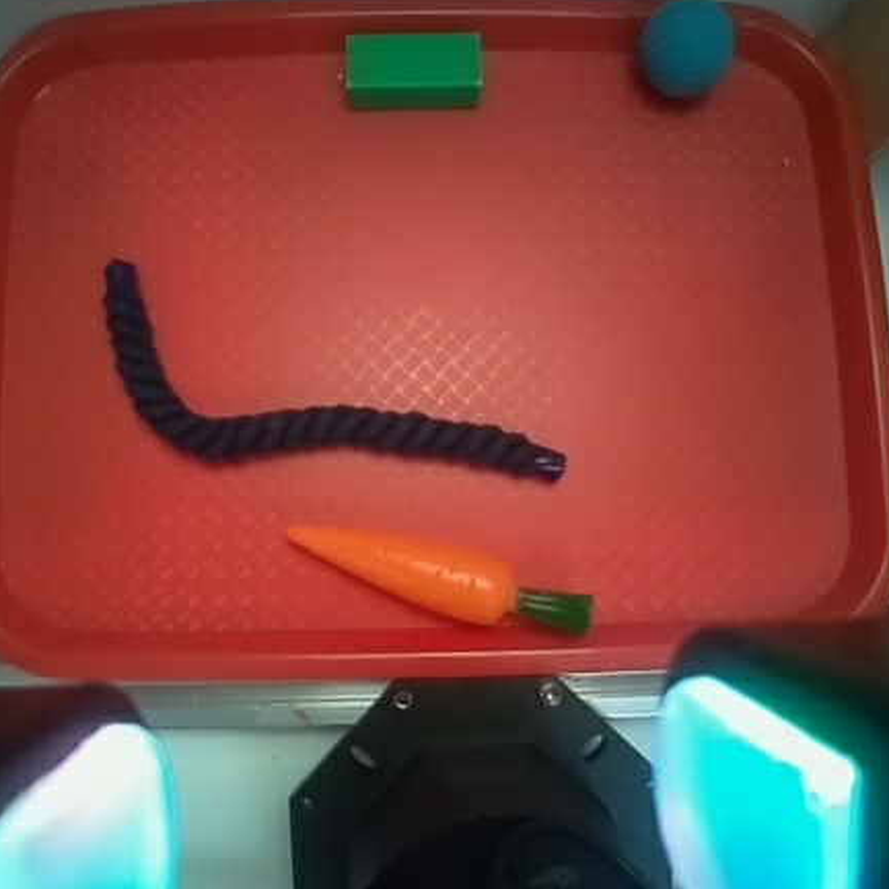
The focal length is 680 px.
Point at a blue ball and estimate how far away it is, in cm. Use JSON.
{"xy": [686, 42], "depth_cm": 28.5}
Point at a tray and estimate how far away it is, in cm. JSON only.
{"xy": [412, 628], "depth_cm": 28.5}
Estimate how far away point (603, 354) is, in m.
0.302
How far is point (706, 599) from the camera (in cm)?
29.4
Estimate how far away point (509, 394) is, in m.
0.299
